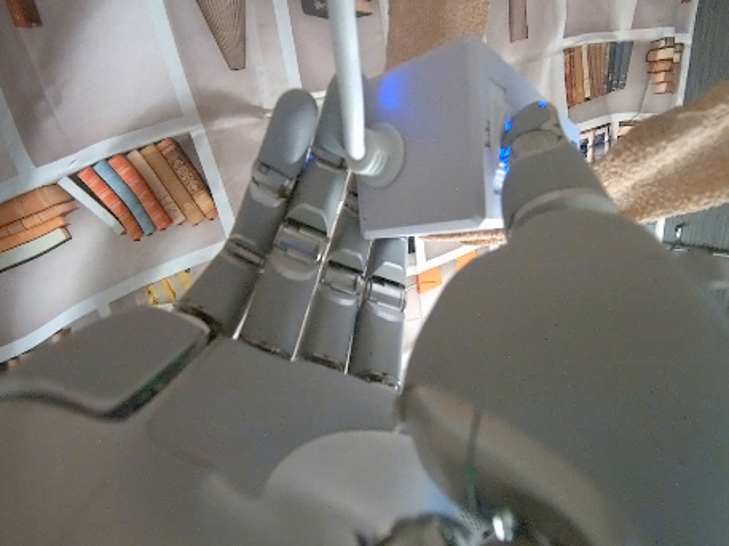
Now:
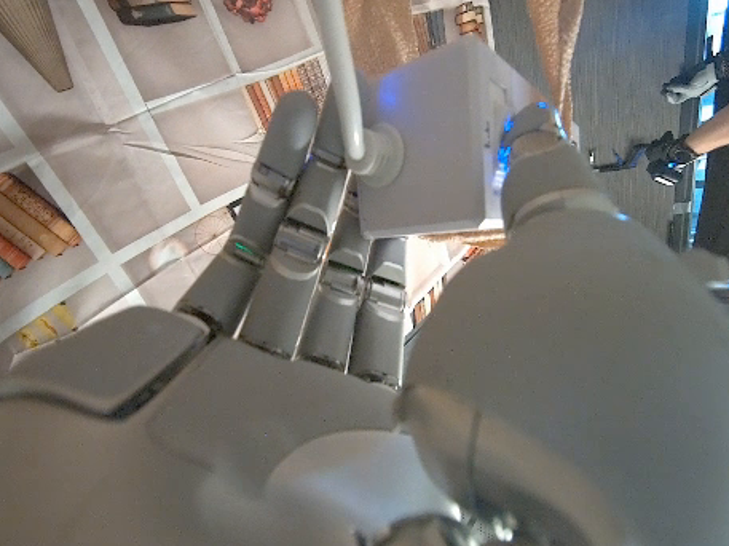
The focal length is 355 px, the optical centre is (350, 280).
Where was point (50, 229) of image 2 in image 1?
[194, 198]
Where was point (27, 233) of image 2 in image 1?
[175, 199]
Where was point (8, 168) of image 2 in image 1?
[174, 134]
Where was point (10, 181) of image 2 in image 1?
[172, 146]
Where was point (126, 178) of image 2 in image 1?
hidden
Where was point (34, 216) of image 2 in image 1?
[184, 183]
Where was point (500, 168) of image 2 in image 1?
moved
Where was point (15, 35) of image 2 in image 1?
[210, 11]
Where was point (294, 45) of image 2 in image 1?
hidden
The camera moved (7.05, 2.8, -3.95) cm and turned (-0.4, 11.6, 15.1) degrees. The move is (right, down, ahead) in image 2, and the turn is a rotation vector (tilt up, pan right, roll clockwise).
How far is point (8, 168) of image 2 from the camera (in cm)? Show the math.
Same point in image 1: (174, 134)
Lens distortion: small, but non-square pixels can throw off triangulation
Estimated depth ≈ 44.1 cm
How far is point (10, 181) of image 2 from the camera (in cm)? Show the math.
Same point in image 1: (172, 146)
Lens distortion: small, but non-square pixels can throw off triangulation
Estimated depth ≈ 44.2 cm
